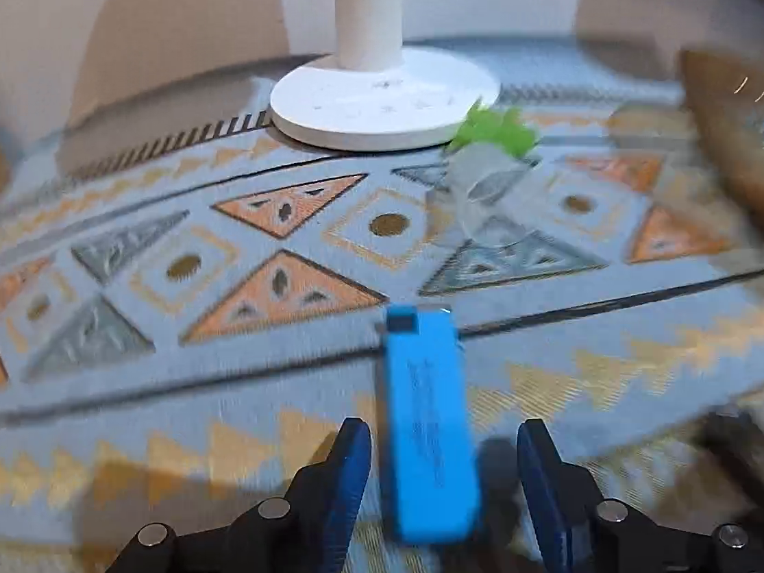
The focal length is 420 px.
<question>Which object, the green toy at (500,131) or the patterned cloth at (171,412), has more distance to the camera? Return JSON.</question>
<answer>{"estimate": "green toy"}</answer>
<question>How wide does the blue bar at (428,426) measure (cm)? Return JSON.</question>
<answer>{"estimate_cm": 2.3}</answer>
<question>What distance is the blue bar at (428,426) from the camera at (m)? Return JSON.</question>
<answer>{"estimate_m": 0.119}</answer>
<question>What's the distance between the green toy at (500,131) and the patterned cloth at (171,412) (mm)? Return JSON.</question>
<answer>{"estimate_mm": 211}</answer>
